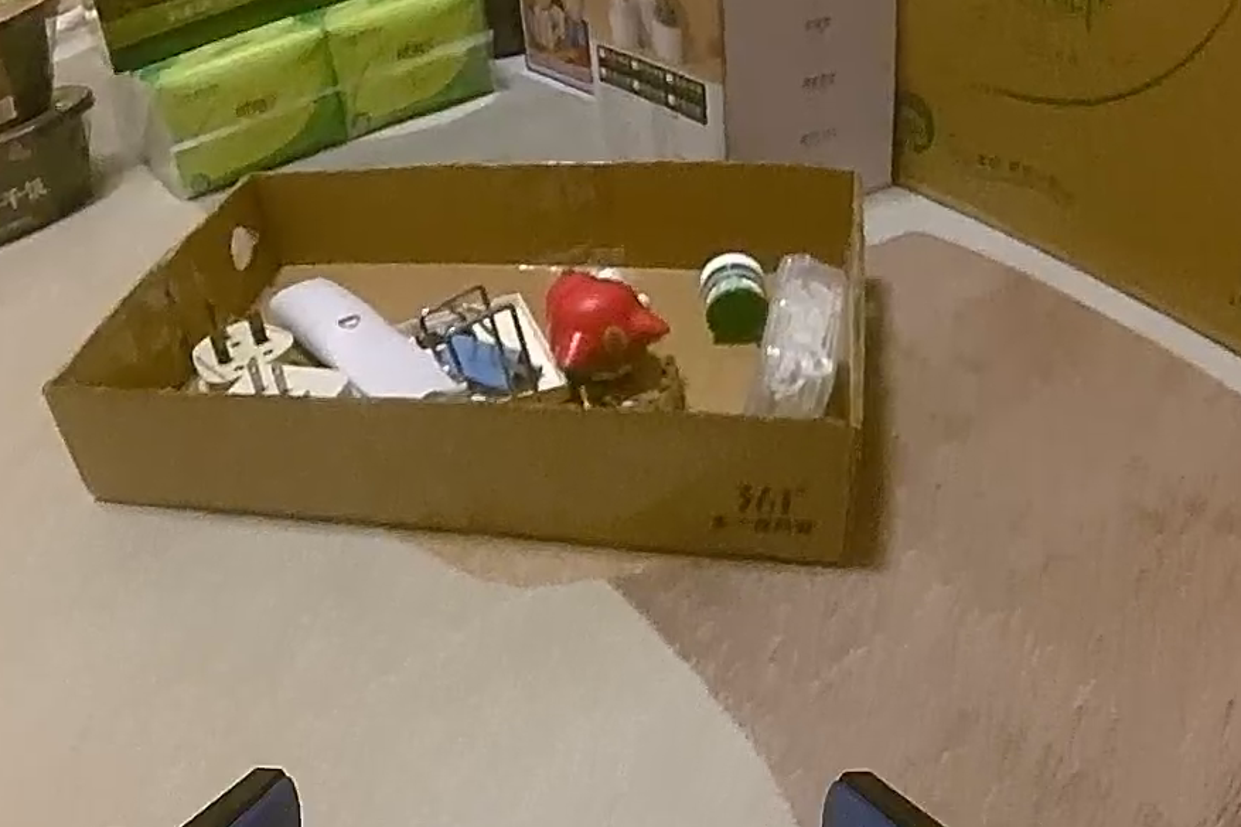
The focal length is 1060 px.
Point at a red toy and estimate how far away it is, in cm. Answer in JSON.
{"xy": [602, 322], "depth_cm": 45.2}
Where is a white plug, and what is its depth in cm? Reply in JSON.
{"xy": [241, 364], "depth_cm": 49.0}
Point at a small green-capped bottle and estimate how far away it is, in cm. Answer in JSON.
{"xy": [732, 293], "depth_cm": 47.9}
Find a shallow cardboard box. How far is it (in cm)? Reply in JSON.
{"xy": [453, 477], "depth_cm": 39.6}
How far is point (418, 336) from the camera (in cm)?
52.5
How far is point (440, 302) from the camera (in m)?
0.55
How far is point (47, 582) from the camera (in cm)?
42.2
